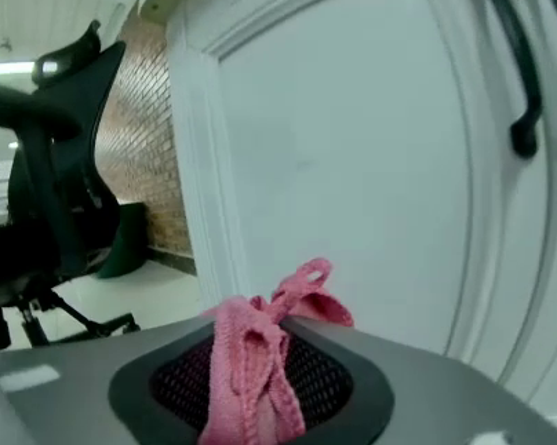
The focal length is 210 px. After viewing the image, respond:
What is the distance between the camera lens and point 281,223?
0.600 feet

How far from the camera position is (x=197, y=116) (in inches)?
8.14

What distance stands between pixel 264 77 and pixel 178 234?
4.314 ft

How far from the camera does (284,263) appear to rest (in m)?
0.191

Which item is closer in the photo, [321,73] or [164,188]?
[321,73]

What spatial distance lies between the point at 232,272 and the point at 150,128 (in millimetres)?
1514

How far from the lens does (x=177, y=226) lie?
1271mm

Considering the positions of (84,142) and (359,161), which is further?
(84,142)

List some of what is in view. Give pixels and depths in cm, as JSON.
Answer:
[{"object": "bunched cloth", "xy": [250, 378], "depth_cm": 7.4}]

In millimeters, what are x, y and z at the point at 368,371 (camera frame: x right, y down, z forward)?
(29, 46, 56)

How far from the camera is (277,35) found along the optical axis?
0.139 m

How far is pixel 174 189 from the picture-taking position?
1.190 m

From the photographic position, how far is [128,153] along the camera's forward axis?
160.5cm

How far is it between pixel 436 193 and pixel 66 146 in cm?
77.4

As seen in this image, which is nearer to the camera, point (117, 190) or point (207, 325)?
point (207, 325)

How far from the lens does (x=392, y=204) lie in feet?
0.425

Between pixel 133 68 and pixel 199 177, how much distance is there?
2.042 metres

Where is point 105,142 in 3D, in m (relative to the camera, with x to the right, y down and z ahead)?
(-2.311, -1.071, 2.133)
